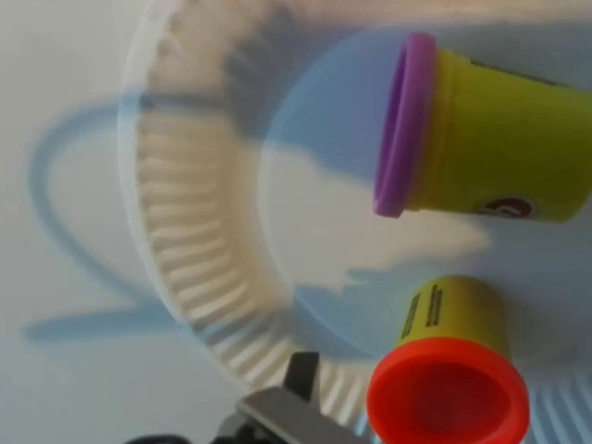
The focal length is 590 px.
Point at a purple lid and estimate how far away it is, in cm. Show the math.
Location: (417, 63)
Opposite edges: (388, 216), (423, 33)
Size in the image = sqrt((423 - 388)**2 + (216 - 33)**2) = 186 px
Real size ~ 4.5 cm
Distance from the camera = focal length * real size / size in the image = 590 * 4.5 / 186 = 14.3 cm
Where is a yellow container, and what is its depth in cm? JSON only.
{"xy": [491, 149], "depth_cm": 14.5}
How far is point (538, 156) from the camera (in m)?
0.148
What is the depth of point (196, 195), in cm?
21.0
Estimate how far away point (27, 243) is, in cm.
25.0
